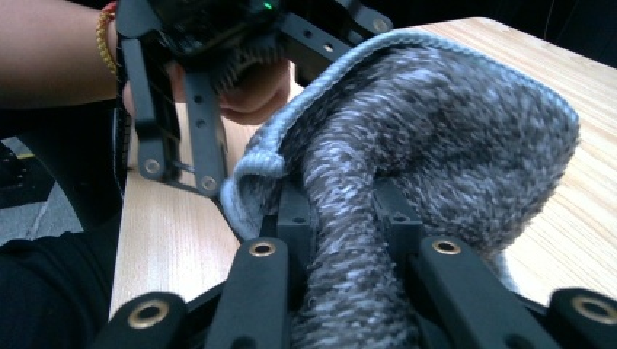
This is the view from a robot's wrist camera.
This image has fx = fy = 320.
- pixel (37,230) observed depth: 112cm
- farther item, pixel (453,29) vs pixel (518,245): pixel (453,29)
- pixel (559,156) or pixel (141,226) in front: pixel (559,156)
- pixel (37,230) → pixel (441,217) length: 144cm
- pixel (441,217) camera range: 11cm
